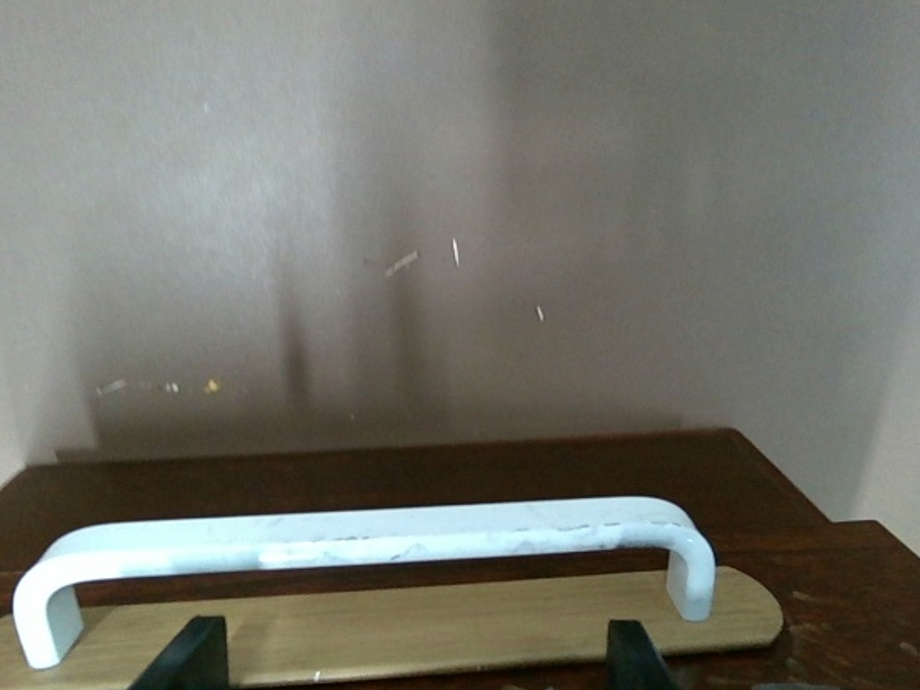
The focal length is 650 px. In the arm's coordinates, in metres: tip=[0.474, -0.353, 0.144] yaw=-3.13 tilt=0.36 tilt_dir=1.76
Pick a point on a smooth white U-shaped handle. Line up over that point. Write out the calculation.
Smooth white U-shaped handle: pixel (362, 552)
Going straight down, the gripper lands at: (418, 636)
Offset right in the picture ≈ -0.012 m
Offset up in the picture ≈ 0.032 m
Picture right, in the arm's axes = (cos(yaw), sin(yaw)) = (cos(-3.13), sin(-3.13)) = (-1.000, -0.012)
Picture up, in the arm's axes = (-sin(yaw), cos(yaw)) = (0.012, -1.000)
Move = offset right × picture right + offset up × picture up = -0.012 × (-1.000, -0.012) + 0.032 × (0.012, -1.000) = (0.012, -0.032) m
Goal = tip + move = (0.474, -0.353) + (0.012, -0.032) = (0.486, -0.385) m
Length of the move = √(0.012² + (-0.032)²) = 0.034 m
Lined up before moving (within 0.02 m)? 0.034 ≥ 0.02, so no
